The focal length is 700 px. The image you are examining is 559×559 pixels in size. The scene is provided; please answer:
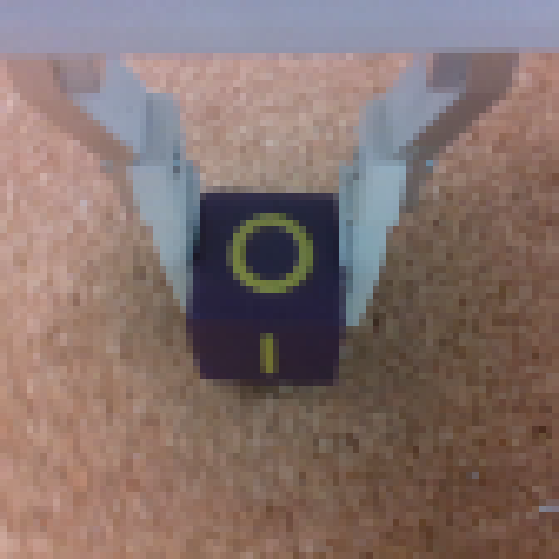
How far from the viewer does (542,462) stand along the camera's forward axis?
17.4cm

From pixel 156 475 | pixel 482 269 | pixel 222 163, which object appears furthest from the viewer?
pixel 222 163

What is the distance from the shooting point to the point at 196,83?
0.26 metres

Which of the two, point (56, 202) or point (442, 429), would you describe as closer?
point (442, 429)

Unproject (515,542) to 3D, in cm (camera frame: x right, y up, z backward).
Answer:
(5.3, -6.1, -16.5)

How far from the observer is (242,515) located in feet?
0.56

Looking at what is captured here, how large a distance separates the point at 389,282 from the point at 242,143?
0.07 metres

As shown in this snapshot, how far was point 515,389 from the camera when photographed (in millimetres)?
185

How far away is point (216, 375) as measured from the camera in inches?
7.28

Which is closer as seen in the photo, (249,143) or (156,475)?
(156,475)

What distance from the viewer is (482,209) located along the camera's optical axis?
0.22 m

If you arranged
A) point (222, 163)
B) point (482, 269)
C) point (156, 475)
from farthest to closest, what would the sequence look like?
point (222, 163), point (482, 269), point (156, 475)

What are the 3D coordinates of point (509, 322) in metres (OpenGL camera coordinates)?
(0.062, -0.012, -0.195)

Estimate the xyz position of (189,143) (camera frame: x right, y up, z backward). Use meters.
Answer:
(-0.033, 0.047, -0.241)

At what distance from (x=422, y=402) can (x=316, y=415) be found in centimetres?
2.8

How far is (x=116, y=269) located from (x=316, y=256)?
75 mm

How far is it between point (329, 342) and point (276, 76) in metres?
0.13

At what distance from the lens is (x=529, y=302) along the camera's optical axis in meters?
0.20

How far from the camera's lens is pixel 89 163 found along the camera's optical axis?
239mm

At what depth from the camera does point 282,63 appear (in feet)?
0.85

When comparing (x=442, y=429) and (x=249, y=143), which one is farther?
(x=249, y=143)

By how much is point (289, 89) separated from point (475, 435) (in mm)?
139

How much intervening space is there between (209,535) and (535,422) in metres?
0.09
